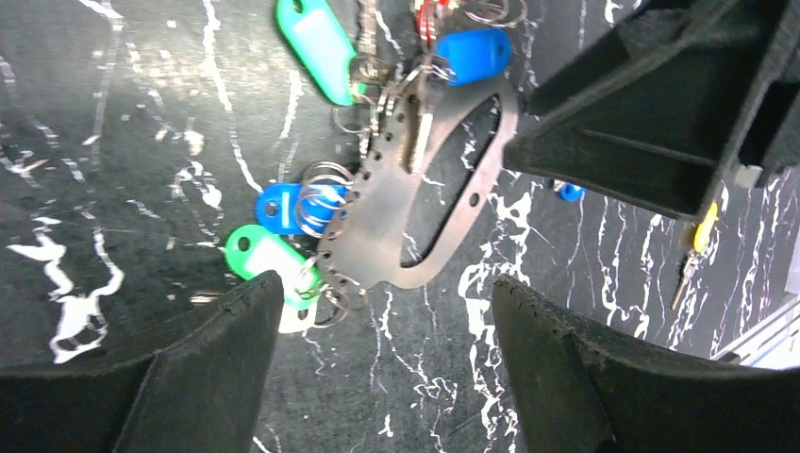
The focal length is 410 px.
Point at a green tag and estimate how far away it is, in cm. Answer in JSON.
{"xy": [259, 254], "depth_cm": 17.0}
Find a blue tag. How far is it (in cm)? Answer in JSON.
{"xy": [475, 51], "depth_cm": 19.2}
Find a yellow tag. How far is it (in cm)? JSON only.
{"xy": [698, 236], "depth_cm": 36.7}
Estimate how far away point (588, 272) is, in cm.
30.1
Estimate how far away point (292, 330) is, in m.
0.189
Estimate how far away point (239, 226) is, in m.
0.168
